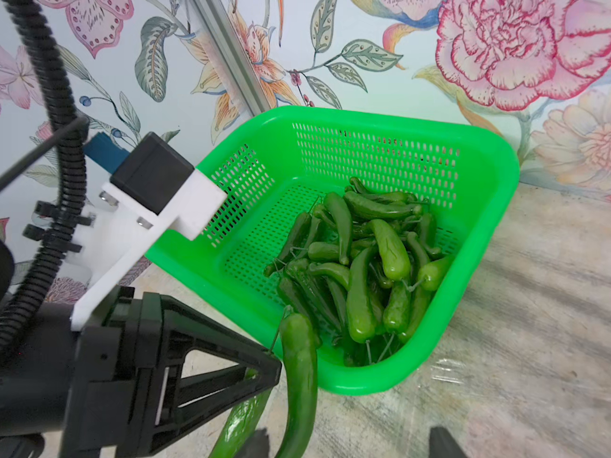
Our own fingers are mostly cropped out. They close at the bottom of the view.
The sideways and vertical offset from the gripper's axis to the green basket at <293, 154> is 8.4 cm left and 2.2 cm up.
Looking down the gripper's axis, the fingertips are behind the curved pepper at <334, 201> by 27.6 cm.
The lateral correction needed for the curved pepper at <334, 201> is to the left.
The camera is separated from the green basket at <293, 154> by 47.1 cm.
